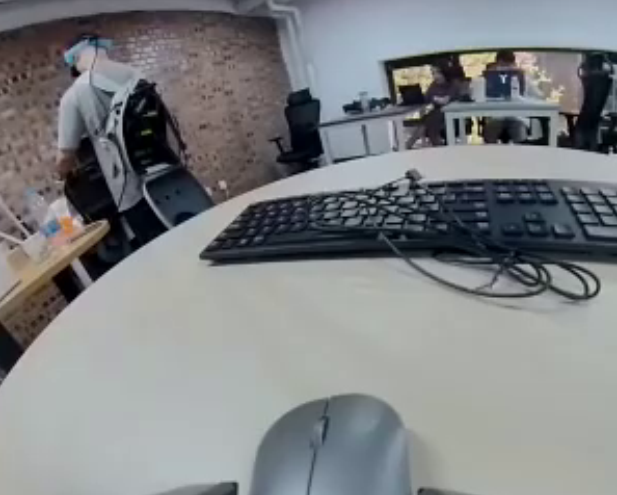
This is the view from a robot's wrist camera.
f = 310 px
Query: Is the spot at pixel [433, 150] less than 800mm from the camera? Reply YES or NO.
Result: YES.
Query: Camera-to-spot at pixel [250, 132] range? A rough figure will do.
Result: 4066mm.
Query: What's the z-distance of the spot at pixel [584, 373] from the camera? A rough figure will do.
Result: 109mm.
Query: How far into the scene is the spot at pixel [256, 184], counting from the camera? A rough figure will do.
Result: 4206mm.
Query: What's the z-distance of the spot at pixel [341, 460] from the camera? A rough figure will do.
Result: 78mm.
